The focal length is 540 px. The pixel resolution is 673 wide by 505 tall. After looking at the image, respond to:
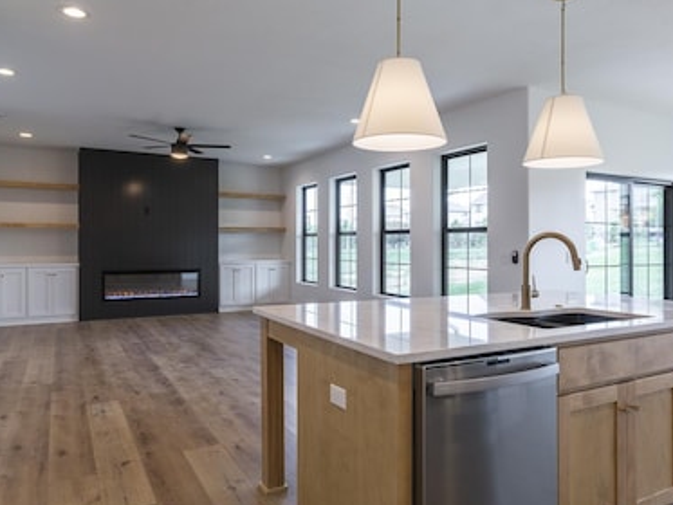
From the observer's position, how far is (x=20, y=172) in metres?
8.05

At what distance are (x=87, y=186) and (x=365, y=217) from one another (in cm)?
414

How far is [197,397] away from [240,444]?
3.50 feet

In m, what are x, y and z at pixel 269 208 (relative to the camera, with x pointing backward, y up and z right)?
(-10.05, 0.82, -1.23)

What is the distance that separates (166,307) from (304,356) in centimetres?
702

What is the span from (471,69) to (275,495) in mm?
3433

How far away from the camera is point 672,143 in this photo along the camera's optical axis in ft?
19.0

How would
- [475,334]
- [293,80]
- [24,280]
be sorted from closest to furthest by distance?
[475,334] < [293,80] < [24,280]

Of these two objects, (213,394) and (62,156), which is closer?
(213,394)

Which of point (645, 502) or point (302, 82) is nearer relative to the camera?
point (645, 502)

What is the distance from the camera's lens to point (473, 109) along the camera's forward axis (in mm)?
5331

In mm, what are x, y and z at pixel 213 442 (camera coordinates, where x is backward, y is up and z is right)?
(-3230, -1136, -727)

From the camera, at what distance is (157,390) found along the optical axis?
14.3ft

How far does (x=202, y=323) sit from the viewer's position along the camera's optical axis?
7.85m

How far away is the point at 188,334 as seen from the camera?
6946mm

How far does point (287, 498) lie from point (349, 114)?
4.33m

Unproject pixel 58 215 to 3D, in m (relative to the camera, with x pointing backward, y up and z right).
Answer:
(-8.33, 0.56, -4.22)

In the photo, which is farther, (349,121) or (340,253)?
(340,253)

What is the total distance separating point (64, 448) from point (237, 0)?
2.79 m

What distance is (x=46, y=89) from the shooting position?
503cm

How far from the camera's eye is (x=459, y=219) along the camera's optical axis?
5.81 m

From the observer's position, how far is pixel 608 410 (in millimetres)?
1995

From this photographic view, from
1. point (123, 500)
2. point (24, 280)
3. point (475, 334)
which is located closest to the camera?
point (475, 334)
